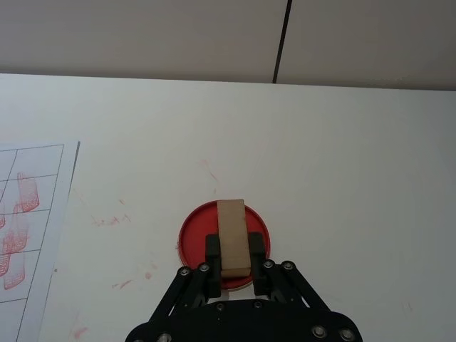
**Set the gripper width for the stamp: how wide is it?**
1.7 cm

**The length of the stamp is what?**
4.9 cm

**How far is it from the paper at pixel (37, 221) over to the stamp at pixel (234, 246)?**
15.8 cm

